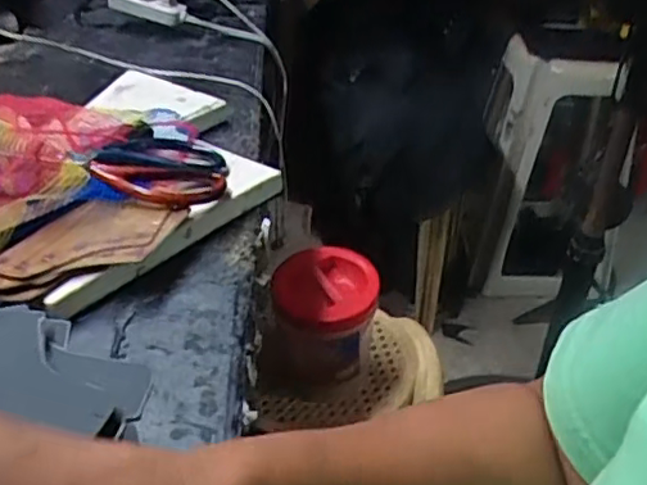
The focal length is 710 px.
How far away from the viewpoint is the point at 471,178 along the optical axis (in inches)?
61.98

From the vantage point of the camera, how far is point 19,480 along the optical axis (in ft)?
0.598

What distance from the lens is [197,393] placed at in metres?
0.415

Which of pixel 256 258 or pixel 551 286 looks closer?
pixel 256 258

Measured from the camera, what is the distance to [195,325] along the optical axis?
0.466 m

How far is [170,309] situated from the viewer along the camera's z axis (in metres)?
0.480

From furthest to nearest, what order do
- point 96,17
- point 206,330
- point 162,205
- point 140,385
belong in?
point 96,17 > point 162,205 > point 206,330 > point 140,385

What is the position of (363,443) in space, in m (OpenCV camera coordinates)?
(0.015, 0.074, 0.263)

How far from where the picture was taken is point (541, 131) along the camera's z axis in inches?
60.32

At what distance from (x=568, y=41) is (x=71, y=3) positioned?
92.8 centimetres

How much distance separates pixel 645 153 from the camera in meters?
1.931

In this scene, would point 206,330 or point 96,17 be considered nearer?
point 206,330

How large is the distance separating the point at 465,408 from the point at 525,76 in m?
1.294

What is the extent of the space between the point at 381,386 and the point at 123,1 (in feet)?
1.883

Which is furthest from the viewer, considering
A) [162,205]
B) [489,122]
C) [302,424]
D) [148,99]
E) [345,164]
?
[489,122]

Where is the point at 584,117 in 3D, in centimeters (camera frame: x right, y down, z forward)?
(67.0, -32.0, 182.4)

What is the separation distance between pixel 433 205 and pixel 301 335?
2.508ft

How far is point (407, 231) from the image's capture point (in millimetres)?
1498

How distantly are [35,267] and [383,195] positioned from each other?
99.3 cm

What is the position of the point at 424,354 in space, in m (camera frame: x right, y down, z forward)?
(0.127, 0.142, 0.897)

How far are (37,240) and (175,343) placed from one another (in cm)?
12.2

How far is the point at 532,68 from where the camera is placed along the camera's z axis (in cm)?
147.5

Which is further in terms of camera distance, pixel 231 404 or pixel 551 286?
pixel 551 286
